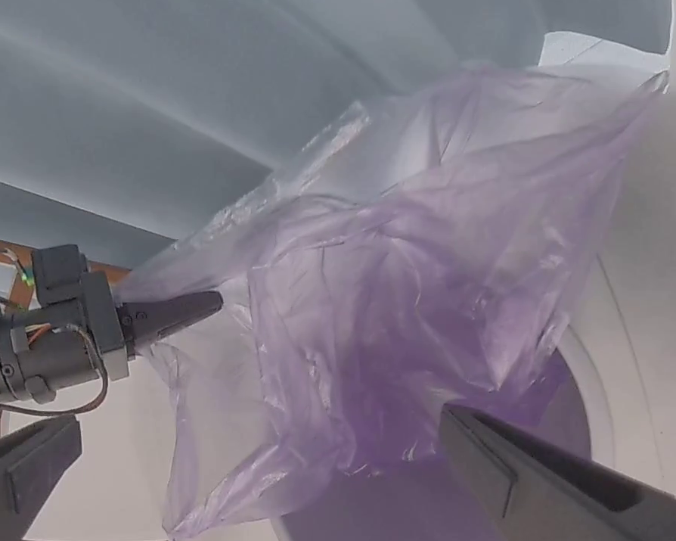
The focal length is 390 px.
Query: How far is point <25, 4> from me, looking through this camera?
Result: 17.3 cm
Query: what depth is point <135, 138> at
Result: 39.7 cm
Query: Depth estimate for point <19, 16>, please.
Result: 17.4 cm
